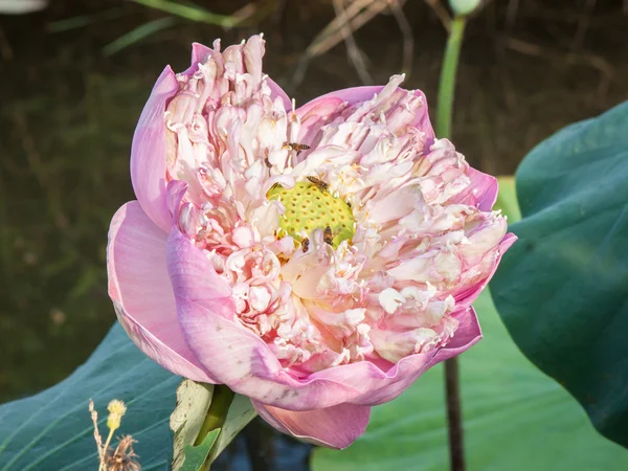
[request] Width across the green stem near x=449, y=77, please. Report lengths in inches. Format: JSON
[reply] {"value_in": 0.3}
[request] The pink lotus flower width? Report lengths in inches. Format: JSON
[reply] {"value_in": 5.9}
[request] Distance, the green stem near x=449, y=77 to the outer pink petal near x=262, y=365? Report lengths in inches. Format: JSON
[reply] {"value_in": 12.0}
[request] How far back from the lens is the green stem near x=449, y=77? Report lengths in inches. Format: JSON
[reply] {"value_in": 26.8}
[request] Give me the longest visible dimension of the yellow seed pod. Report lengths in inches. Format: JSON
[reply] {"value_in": 1.5}
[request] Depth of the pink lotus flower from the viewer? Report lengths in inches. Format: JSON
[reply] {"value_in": 19.6}
